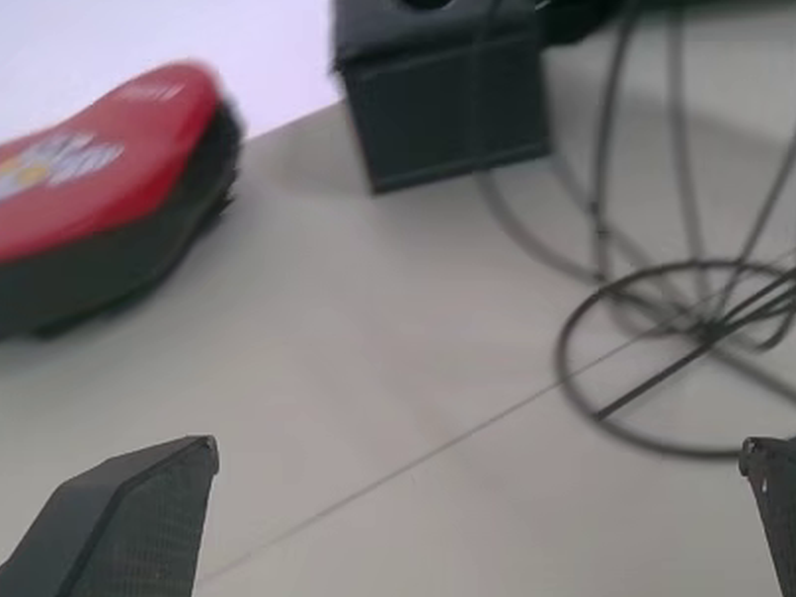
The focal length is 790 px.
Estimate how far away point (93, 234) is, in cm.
40.8
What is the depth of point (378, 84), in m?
0.453
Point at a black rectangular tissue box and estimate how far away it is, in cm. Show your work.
Position in the image: (405, 74)
Opposite edges: (345, 81), (538, 47)
Size in the image = sqrt((538 - 345)^2 + (81 - 47)^2) = 196 px
Real size: about 11.2 cm
Depth = focal length * real size / size in the image = 790 * 11.2 / 196 = 45.1 cm
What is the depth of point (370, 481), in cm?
31.2
